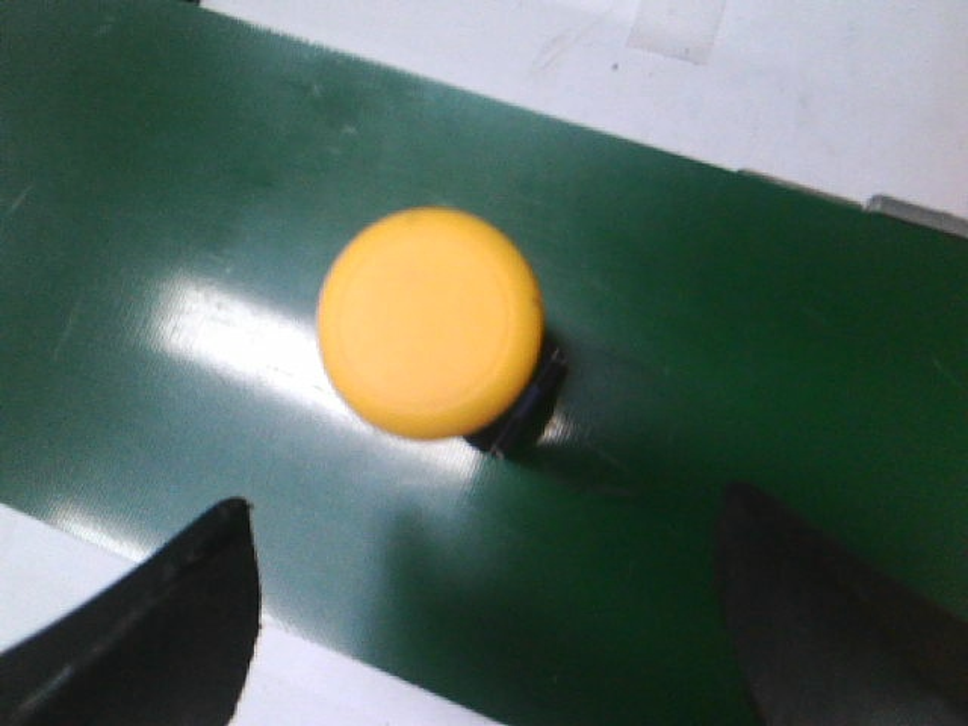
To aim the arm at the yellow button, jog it 1.0 cm left and 3.5 cm up.
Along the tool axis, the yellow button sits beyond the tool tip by 0.9 cm.
